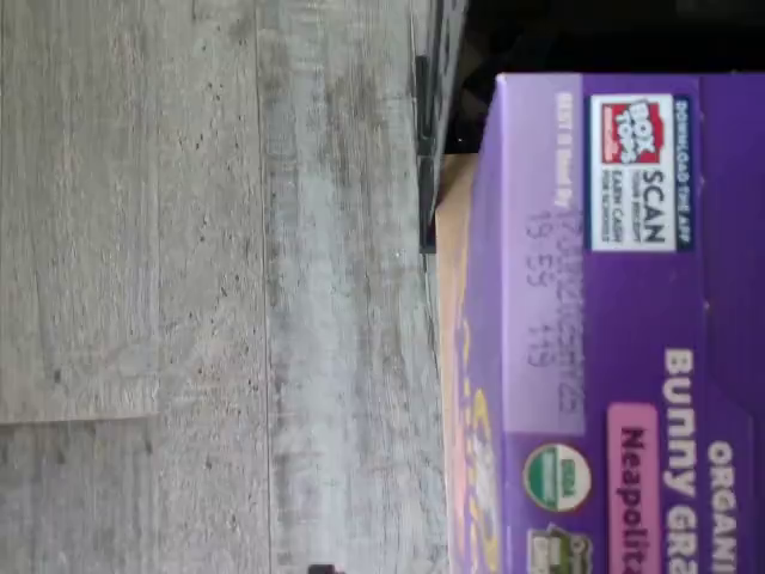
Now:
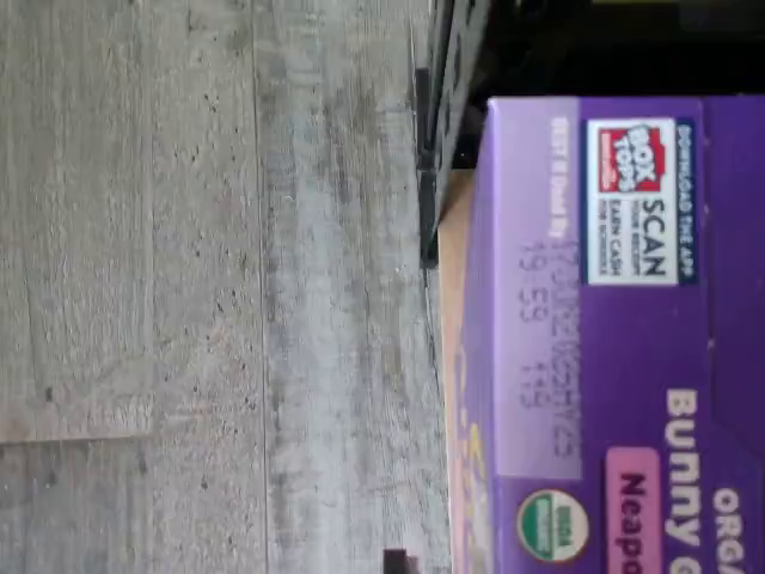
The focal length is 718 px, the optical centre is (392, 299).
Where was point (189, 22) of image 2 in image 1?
[193, 11]
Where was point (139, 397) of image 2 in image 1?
[145, 379]
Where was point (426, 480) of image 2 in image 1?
[425, 460]
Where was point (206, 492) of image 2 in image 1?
[210, 471]
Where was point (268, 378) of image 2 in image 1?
[271, 361]
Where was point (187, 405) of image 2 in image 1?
[191, 387]
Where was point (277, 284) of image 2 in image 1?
[280, 268]
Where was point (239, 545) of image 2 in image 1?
[243, 523]
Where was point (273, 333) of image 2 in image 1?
[275, 316]
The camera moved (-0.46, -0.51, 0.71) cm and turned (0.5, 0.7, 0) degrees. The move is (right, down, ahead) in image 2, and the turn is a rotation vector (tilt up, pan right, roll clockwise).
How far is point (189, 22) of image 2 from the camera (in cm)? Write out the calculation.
In image 1: (193, 11)
Lens distortion: small
Corrected for the turn = (193, 11) rotated by (-0.5, -0.7, 0) degrees = (184, 17)
Parallax in x = 184 - 189 = -5 px, too small to triangulate
Depth by eye: about 39.9 cm
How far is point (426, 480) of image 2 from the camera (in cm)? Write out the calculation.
In image 1: (425, 460)
Lens distortion: small
Corrected for the turn = (425, 460) rotated by (-0.5, -0.7, 0) degrees = (416, 467)
Parallax in y = 467 - 480 = -13 px
Pixels from centre = 467 - 299 = 168 px
Depth = (focal length * move down - pixels from centre * move ahead) / parallax = (718 * (-0.51) - 168 * 0.71) / (-13) = (-366.18 - 119.28) / (-13) = -485.46 / (-13) = 37.3 cm
